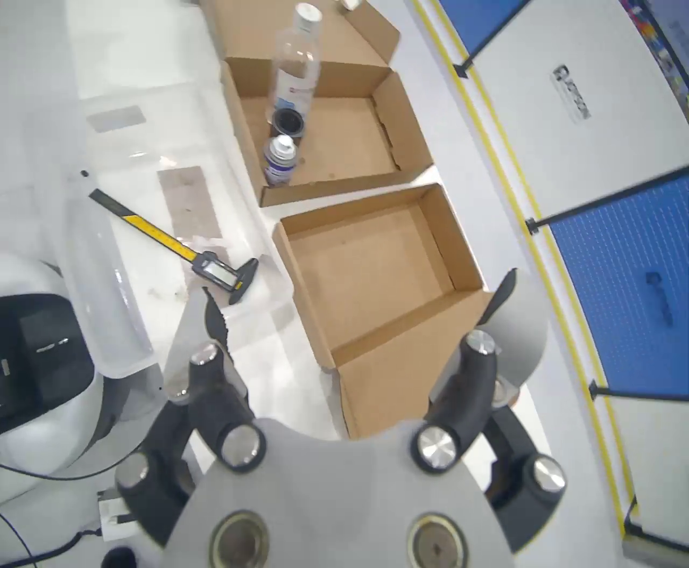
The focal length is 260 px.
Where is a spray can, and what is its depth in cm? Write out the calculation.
Location: (281, 150)
Edges: (280, 135), (280, 183)
Apparent span = 183 - 135 = 48 px
Actual span ≈ 6.3 cm
Distance = focal length * actual span / apparent span = 260 * 6.3 / 48 = 34.1 cm
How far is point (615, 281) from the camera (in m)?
1.718
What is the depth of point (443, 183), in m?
1.789
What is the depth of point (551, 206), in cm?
194.4
